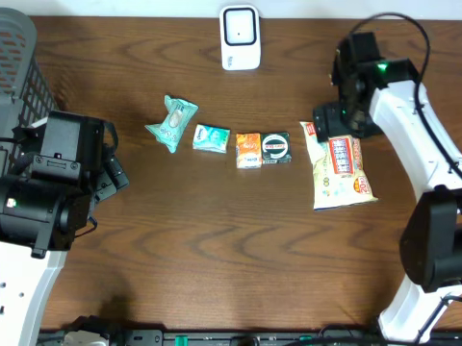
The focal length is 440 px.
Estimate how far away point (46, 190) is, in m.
0.41
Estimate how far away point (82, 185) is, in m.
0.48
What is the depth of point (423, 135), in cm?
52.0
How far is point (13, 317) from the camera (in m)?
0.39
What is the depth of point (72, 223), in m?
0.43
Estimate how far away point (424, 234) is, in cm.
47.4
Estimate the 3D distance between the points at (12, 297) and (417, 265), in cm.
42.5
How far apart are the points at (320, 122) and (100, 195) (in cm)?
41.9
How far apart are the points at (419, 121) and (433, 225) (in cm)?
14.1
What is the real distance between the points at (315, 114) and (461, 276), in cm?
39.5
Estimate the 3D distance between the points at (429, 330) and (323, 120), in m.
0.38
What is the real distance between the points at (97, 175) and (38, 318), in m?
0.22
